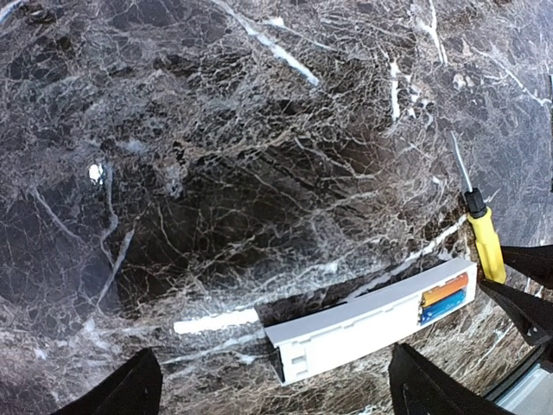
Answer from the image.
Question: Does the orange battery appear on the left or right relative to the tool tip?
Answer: right

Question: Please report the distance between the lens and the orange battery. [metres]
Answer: around 0.159m

